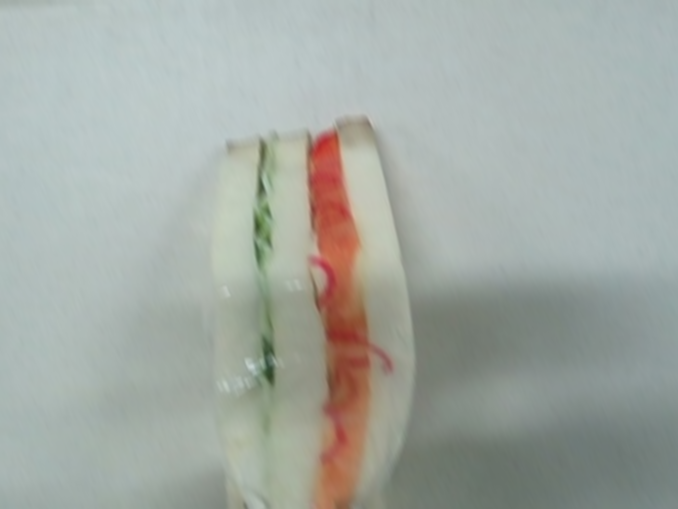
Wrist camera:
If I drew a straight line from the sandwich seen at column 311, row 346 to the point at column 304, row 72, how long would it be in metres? 0.100 meters
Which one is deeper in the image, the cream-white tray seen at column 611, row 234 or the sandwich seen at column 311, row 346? the cream-white tray
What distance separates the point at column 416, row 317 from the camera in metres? 0.209 meters
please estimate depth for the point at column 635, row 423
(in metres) 0.213 meters
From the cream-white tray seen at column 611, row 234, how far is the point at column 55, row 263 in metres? 0.186 meters
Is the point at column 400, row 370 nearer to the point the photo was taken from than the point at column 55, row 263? yep
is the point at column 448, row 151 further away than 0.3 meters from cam nope
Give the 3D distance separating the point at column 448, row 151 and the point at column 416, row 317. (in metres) 0.056 meters
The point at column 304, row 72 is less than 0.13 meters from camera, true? nope
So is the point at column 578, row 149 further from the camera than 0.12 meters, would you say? yep
